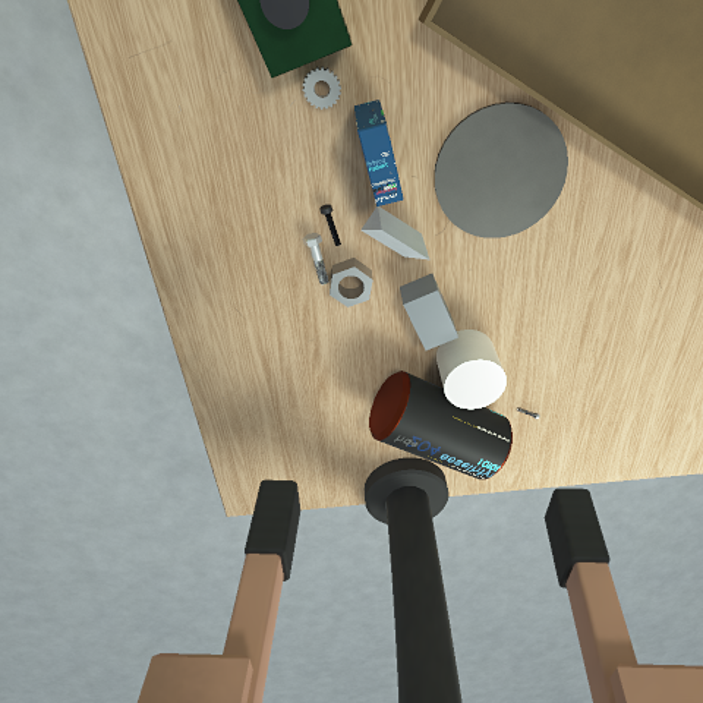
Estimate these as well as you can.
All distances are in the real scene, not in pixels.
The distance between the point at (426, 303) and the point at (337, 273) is 7 centimetres.
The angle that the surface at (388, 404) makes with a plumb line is 0°.
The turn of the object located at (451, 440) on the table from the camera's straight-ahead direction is 59°.
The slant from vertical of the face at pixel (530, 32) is 90°.
